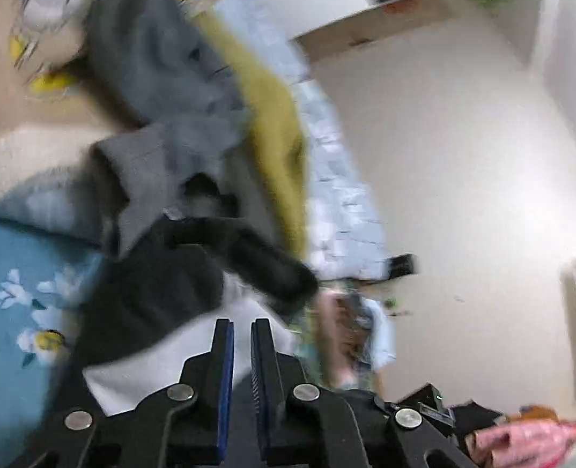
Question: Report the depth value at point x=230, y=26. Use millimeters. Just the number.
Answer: 719

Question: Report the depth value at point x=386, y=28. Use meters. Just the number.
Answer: 2.678

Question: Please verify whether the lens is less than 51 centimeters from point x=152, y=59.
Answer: Yes

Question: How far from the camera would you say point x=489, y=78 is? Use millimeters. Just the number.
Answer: 2263

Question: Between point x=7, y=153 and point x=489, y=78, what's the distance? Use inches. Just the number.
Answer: 125.3

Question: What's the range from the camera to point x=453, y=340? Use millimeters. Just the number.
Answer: 2062

